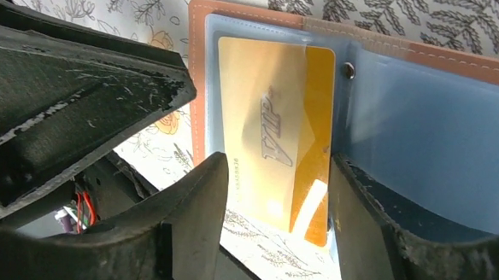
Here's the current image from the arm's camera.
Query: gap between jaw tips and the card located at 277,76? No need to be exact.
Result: 3 centimeters
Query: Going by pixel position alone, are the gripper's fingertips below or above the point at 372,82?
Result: below
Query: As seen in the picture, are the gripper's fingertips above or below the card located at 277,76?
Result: below
